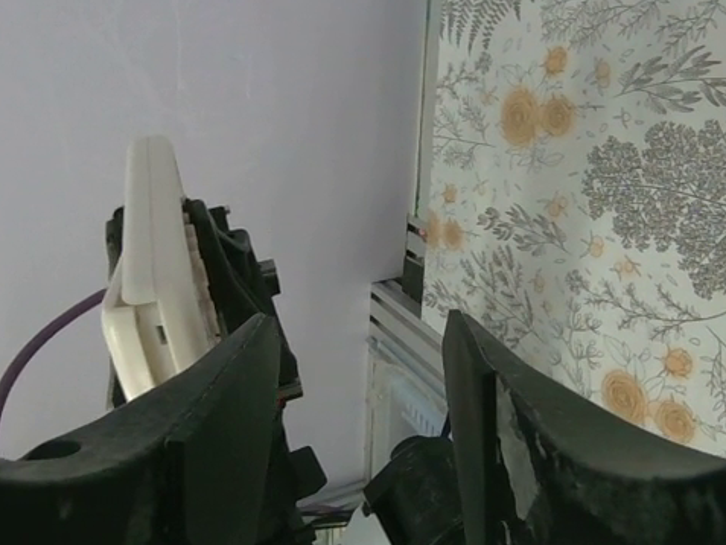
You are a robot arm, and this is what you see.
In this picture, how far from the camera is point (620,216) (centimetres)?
43.1
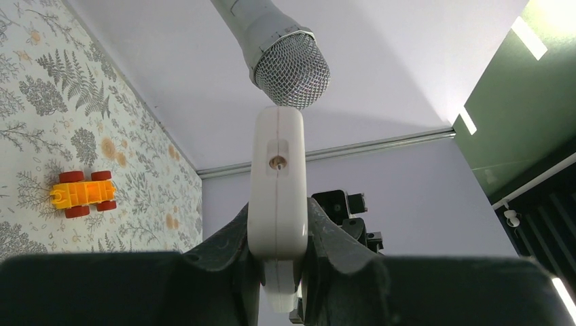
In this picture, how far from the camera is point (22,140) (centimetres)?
35.0
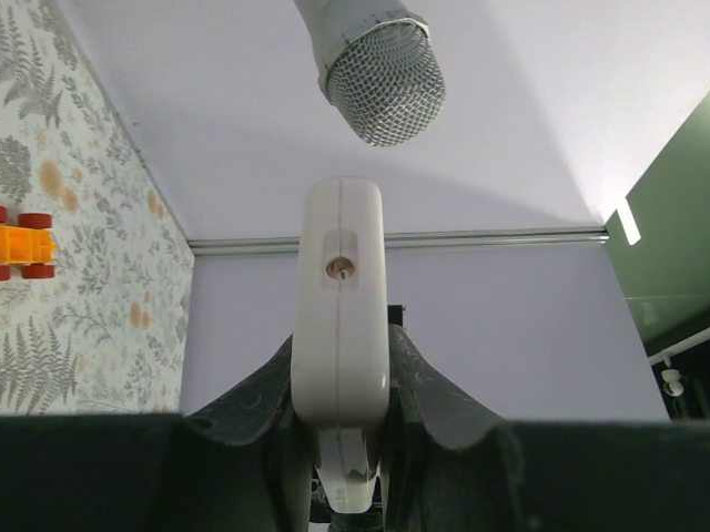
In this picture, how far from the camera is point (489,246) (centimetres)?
108.8
